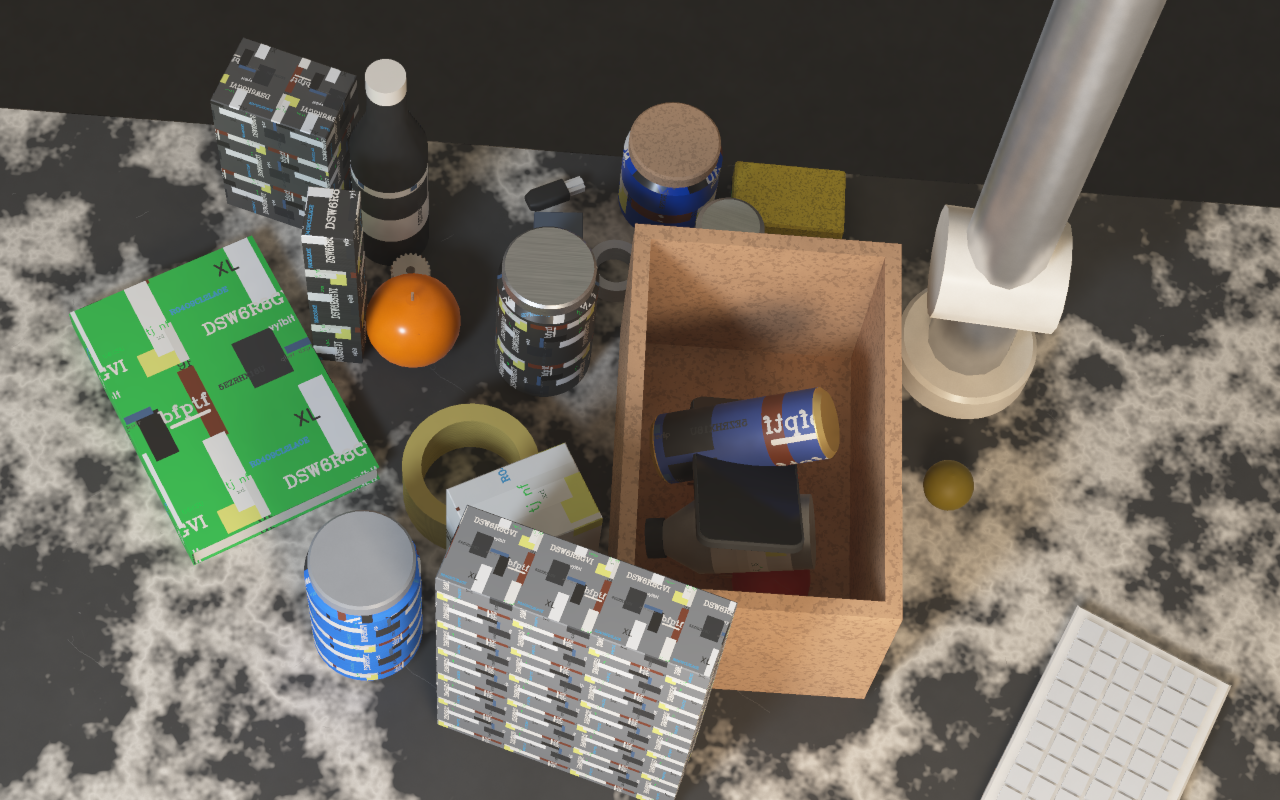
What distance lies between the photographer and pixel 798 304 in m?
1.831

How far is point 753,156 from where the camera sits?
9.333 feet

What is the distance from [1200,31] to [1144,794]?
1478 millimetres

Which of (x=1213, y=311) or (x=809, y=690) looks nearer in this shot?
(x=809, y=690)

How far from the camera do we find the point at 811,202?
1.940m

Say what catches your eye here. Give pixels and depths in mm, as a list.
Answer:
- jar (364, 594): 1637 mm

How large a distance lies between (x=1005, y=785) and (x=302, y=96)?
2.436 ft

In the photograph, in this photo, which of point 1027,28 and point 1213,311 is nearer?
point 1213,311

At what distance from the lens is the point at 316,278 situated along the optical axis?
5.759 feet

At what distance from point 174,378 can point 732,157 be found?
1.147 meters

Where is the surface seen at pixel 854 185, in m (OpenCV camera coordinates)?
(0.181, -0.181, 1.985)

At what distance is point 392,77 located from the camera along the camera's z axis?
5.658 ft

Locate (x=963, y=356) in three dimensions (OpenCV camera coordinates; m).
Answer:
(0.254, -0.034, 1.849)

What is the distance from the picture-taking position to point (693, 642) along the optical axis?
1482 millimetres

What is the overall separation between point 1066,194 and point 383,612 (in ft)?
1.830

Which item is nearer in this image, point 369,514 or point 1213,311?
point 369,514

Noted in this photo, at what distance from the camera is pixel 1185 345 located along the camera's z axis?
6.365ft

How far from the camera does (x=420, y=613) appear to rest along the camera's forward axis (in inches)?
67.86
